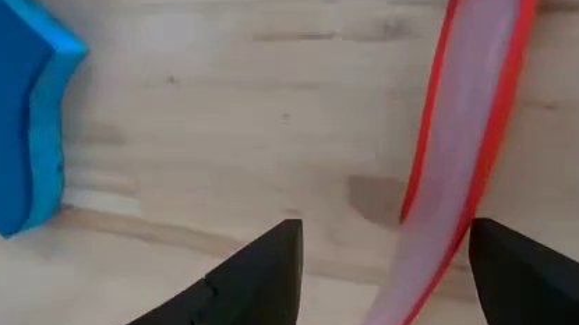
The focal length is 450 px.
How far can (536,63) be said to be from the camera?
9.9cm

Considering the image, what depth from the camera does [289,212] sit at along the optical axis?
0.153m

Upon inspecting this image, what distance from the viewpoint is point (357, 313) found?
0.500ft

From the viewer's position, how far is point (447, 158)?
109 mm

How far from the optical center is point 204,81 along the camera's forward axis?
0.153 metres

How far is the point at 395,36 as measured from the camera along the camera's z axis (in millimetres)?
115

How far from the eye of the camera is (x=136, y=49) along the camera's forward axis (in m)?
0.165

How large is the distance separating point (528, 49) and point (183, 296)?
9.0 centimetres

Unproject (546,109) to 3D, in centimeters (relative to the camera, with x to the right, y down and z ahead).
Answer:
(6.1, -1.3, 10.1)

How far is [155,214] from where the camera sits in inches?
7.47

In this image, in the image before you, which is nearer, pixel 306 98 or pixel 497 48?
pixel 497 48

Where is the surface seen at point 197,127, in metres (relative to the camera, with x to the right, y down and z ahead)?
(-0.031, -0.012, 0.162)

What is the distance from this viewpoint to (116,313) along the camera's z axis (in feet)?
0.759

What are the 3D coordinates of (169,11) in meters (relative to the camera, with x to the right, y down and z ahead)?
(-0.038, -0.049, 0.151)

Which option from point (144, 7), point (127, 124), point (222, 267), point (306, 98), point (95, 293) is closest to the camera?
point (222, 267)

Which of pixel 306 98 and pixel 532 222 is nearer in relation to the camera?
pixel 532 222

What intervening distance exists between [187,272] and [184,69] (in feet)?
0.278

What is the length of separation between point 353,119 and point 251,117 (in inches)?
1.41

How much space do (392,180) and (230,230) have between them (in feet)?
0.226

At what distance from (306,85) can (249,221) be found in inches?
2.22

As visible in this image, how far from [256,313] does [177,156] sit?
0.363 ft

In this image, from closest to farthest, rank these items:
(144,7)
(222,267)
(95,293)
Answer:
(222,267)
(144,7)
(95,293)

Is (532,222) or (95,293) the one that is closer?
(532,222)
